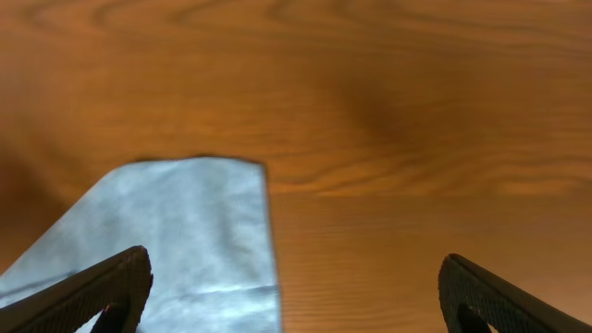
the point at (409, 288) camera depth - 344 mm.
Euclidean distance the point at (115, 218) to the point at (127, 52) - 219 mm.
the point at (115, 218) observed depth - 340 mm.
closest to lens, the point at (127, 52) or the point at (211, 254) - The point at (211, 254).
